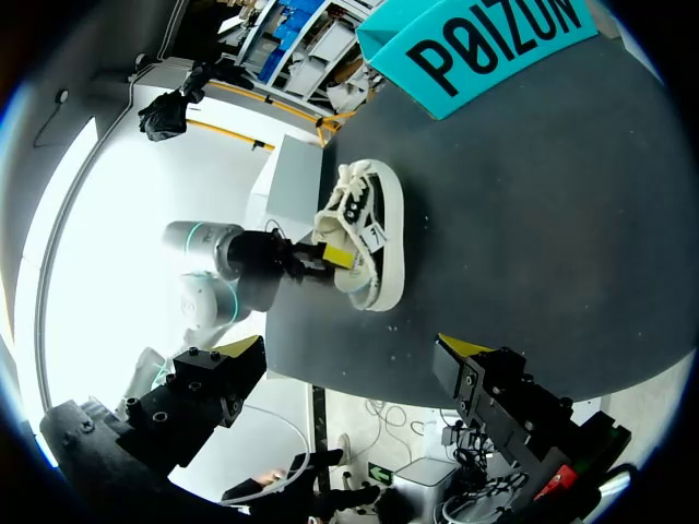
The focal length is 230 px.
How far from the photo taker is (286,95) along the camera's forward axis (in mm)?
1891

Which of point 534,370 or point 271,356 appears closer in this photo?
point 534,370

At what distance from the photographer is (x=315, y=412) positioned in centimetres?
159.1

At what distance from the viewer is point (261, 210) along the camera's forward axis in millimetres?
845

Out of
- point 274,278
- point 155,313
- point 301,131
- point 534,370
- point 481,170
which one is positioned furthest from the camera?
point 301,131

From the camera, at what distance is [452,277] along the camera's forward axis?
0.835 ft

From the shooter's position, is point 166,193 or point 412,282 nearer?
point 412,282

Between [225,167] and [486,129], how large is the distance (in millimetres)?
1989

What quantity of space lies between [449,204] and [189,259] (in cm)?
41.4

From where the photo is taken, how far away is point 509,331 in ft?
0.599

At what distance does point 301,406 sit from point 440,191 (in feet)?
6.286

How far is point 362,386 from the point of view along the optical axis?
0.333m

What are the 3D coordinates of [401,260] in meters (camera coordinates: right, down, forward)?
(0.066, 0.001, 0.297)

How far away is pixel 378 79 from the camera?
1383mm

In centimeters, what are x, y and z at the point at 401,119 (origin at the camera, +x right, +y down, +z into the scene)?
(10.2, -27.9, 39.2)

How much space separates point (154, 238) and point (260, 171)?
1.071 meters

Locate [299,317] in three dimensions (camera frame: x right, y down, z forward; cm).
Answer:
(-12.9, 14.7, 56.6)

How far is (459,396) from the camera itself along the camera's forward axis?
7.4 centimetres

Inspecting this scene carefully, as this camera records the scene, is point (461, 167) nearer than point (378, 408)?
Yes

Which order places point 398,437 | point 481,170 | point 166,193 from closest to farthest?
point 481,170
point 398,437
point 166,193

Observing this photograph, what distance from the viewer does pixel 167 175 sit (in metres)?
1.354

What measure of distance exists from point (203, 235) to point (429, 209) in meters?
0.352

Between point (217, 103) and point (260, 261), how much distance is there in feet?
7.634
